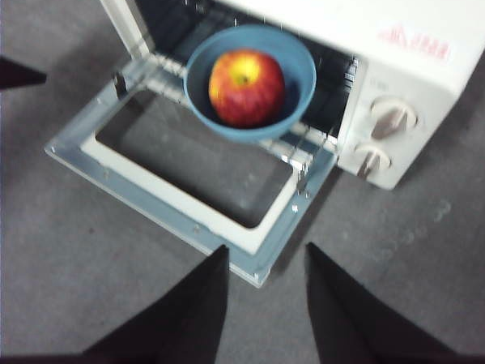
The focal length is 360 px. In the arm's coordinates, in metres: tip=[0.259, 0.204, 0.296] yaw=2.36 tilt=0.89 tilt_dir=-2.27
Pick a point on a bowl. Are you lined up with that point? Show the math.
Bowl: pixel (301, 68)
Where the gripper would land, going straight down: (291, 333)
Error right in the picture: about 0.020 m
Error up in the picture: about 0.211 m
Picture right, in the arm's axes = (cos(yaw), sin(yaw)) = (cos(2.36), sin(2.36)) = (-0.710, 0.704)
Picture up, in the arm's axes = (-sin(yaw), cos(yaw)) = (-0.704, -0.710)
Move = error right * picture right + error up * picture up = 0.020 * (-0.710, 0.704) + 0.211 * (-0.704, -0.710) = (-0.163, -0.136) m
Goal = tip + move = (0.259, 0.204) + (-0.163, -0.136) = (0.096, 0.068) m
Distance to move = sqrt((-0.163)^2 + (-0.136)^2) = 0.212 m
Lined up (within 0.02 m)? 0.212 >= 0.02, so no
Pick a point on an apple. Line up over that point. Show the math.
Apple: pixel (247, 87)
Where the gripper would land, going straight down: (291, 333)
Error right in the picture: about -0.028 m
Error up in the picture: about 0.187 m
Picture right, in the arm's axes = (cos(yaw), sin(yaw)) = (cos(2.36), sin(2.36)) = (-0.710, 0.704)
Picture up, in the arm's axes = (-sin(yaw), cos(yaw)) = (-0.704, -0.710)
Move = error right * picture right + error up * picture up = -0.028 * (-0.710, 0.704) + 0.187 * (-0.704, -0.710) = (-0.112, -0.152) m
Goal = tip + move = (0.259, 0.204) + (-0.112, -0.152) = (0.147, 0.052) m
Distance to move = sqrt((-0.112)^2 + (-0.152)^2) = 0.189 m
Lined up before moving (within 0.02 m)? 0.189 >= 0.02, so no
